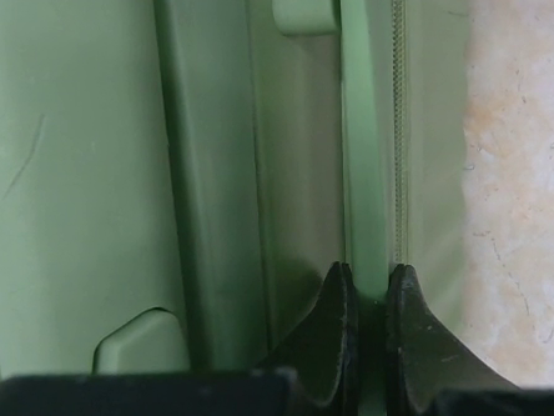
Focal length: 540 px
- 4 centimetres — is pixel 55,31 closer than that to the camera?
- no
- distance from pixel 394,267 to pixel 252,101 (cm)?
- ~5.2 centimetres
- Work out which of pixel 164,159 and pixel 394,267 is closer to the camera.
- pixel 164,159
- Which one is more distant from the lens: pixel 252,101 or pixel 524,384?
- pixel 252,101
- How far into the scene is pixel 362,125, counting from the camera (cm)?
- ~11.7 centimetres
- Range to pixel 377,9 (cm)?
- ~11.5 centimetres
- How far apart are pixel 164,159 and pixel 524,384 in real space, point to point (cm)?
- ~7.2 centimetres
